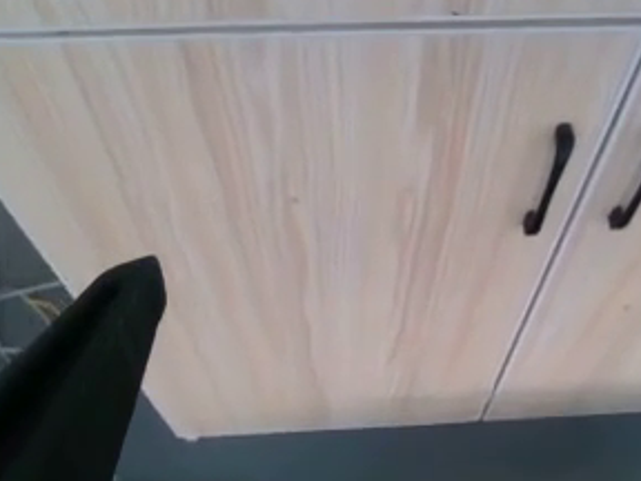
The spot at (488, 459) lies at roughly 103.2 centimetres from the camera.
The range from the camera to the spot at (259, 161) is 53.6 centimetres.
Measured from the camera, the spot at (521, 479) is 101.7 centimetres away.
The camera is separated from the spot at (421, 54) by 45.3 centimetres.
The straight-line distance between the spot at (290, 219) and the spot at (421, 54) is 19.0 centimetres.
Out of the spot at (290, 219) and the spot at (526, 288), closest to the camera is the spot at (290, 219).
